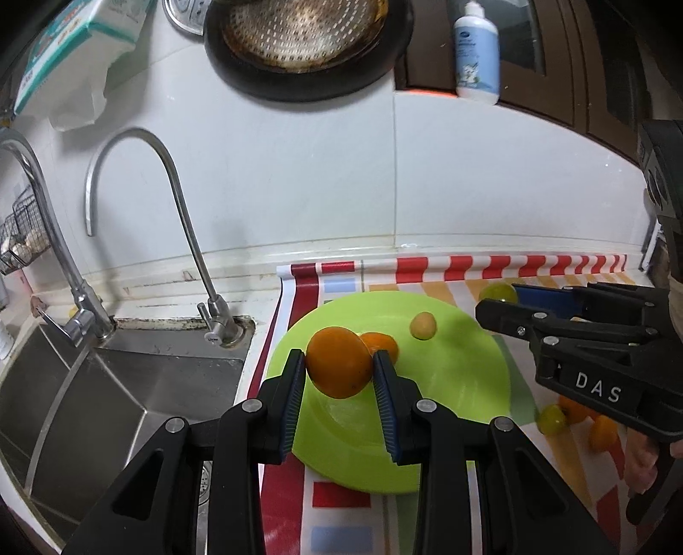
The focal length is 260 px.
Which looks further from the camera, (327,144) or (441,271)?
(441,271)

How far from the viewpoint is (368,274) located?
1.129 feet

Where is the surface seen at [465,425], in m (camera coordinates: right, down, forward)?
(0.042, 0.044, 0.071)

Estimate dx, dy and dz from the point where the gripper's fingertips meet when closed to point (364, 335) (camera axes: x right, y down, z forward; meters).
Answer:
(0.023, 0.004, 0.094)

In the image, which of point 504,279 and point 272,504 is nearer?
point 272,504

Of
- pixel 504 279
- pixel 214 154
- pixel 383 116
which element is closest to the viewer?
pixel 383 116

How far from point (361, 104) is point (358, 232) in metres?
0.162

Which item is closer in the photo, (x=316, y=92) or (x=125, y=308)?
(x=316, y=92)

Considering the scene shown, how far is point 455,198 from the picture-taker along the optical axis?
30.0 centimetres

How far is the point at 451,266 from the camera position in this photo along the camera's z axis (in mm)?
329

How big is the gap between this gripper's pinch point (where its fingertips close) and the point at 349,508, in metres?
0.118

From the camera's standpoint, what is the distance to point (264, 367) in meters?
0.250

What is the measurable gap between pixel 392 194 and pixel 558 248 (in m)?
0.315

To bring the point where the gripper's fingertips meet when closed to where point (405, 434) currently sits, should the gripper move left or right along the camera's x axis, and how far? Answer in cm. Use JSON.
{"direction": "right", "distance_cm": 2.1}

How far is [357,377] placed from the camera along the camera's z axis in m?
0.112

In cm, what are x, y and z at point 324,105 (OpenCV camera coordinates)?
(-1.6, -20.4, 23.6)

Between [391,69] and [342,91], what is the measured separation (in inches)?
2.53

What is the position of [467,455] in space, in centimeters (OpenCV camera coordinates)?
(4.0, 5.2, 6.3)

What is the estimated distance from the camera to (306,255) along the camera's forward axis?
0.342m

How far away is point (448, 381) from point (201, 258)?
0.892 feet

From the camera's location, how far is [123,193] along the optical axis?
27.6cm

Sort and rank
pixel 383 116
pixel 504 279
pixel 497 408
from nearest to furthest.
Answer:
1. pixel 497 408
2. pixel 383 116
3. pixel 504 279

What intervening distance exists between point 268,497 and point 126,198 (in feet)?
1.383

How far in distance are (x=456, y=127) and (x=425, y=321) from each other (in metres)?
0.231

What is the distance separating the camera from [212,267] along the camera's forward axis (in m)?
0.347

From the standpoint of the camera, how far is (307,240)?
0.339 m

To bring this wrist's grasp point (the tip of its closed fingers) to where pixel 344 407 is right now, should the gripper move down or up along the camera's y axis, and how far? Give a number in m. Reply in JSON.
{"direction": "down", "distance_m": 0.063}
